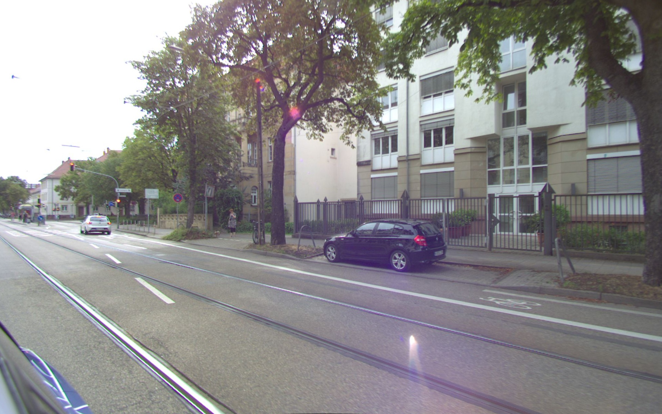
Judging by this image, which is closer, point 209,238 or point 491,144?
point 491,144

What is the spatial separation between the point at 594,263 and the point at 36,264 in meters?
17.0

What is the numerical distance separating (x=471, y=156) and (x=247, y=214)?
20.2 metres

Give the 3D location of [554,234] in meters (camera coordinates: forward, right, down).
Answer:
(13.54, 9.01, 1.08)

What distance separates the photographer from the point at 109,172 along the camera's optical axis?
54.3 meters

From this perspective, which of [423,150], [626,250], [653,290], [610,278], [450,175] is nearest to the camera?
[653,290]

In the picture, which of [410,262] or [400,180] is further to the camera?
[400,180]

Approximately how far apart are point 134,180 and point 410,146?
40.0 metres

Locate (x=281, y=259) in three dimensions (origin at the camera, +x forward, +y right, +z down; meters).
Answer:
(12.97, -1.66, 1.99)

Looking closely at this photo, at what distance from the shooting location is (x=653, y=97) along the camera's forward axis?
6362 millimetres

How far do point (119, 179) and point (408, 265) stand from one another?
55.6 meters

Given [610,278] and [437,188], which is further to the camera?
[437,188]

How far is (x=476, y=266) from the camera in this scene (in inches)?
393

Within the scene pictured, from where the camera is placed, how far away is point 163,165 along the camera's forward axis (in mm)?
46933

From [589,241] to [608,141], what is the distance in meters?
6.69

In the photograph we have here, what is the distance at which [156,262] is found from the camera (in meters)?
11.4

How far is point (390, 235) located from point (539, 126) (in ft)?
35.3

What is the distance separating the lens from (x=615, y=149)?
1469 centimetres

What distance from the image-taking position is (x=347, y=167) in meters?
33.0

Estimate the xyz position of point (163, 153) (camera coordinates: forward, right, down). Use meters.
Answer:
(46.21, -21.77, -6.87)

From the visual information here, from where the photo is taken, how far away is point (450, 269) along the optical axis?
10045mm

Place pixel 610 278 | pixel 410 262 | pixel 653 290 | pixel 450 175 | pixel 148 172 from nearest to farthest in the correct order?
1. pixel 653 290
2. pixel 610 278
3. pixel 410 262
4. pixel 450 175
5. pixel 148 172

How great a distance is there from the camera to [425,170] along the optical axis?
68.3ft
